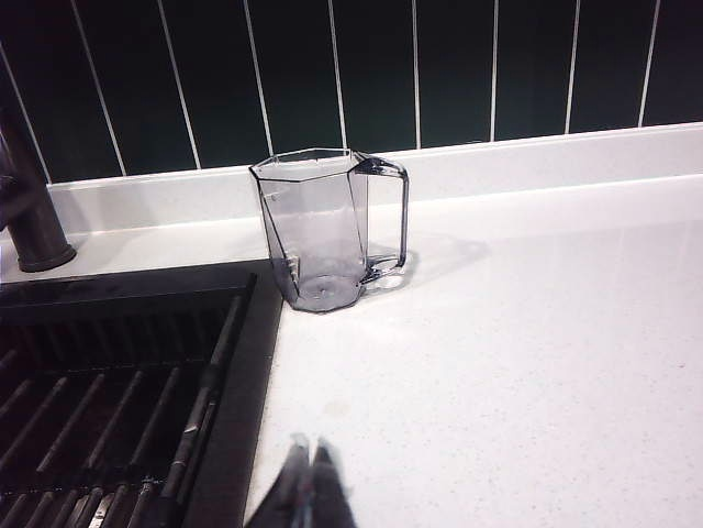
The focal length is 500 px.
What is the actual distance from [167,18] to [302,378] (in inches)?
14.28

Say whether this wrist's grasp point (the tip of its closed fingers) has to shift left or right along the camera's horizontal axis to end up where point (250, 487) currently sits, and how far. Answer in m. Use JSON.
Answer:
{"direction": "left", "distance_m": 0.040}

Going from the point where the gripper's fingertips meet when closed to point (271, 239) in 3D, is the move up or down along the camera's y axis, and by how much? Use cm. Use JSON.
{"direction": "up", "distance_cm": 5.3}

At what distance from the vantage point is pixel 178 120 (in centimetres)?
49.9

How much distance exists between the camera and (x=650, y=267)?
0.372 m

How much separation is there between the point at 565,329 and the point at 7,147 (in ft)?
1.502

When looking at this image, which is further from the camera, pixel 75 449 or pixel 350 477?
pixel 75 449

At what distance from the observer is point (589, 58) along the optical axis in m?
0.486

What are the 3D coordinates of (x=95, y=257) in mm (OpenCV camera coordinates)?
(-250, -4, 478)

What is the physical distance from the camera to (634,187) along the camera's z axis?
20.53 inches

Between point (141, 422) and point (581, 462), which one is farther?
point (141, 422)

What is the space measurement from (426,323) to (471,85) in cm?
27.8

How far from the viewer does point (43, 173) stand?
0.518 m

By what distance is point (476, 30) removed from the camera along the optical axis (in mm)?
471

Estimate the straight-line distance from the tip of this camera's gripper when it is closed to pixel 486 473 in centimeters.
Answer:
15.5

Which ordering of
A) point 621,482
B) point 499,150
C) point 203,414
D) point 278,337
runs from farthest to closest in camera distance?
point 499,150 → point 278,337 → point 203,414 → point 621,482

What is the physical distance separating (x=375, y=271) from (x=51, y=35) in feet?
1.235

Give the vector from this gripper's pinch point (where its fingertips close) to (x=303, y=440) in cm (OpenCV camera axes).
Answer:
(-1.8, 5.2, 15.5)

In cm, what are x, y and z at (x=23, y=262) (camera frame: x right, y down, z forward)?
(-30.6, 0.0, 45.9)

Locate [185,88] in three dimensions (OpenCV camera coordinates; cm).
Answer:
(-16.7, -16.8, 48.6)

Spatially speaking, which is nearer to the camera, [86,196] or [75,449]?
[75,449]

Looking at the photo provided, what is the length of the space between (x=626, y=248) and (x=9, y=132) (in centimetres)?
51.9

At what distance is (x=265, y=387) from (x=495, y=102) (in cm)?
37.2

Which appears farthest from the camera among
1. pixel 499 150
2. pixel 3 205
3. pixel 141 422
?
pixel 499 150

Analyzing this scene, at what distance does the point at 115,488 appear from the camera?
313mm

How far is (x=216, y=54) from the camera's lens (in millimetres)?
473

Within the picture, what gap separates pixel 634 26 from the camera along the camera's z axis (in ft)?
1.552
